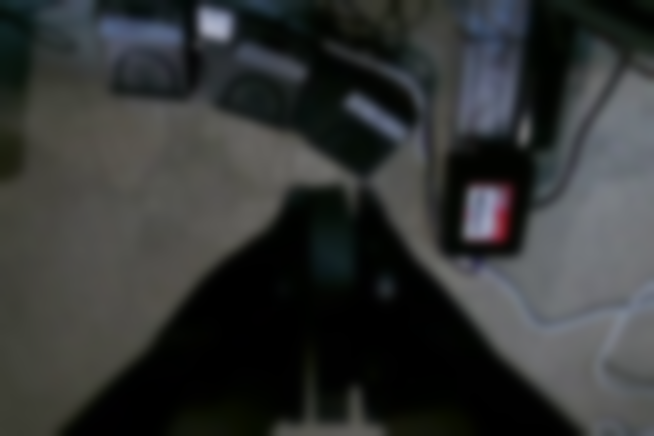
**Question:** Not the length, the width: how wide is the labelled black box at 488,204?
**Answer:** 110 mm.

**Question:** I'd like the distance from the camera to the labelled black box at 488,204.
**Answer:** 719 mm.

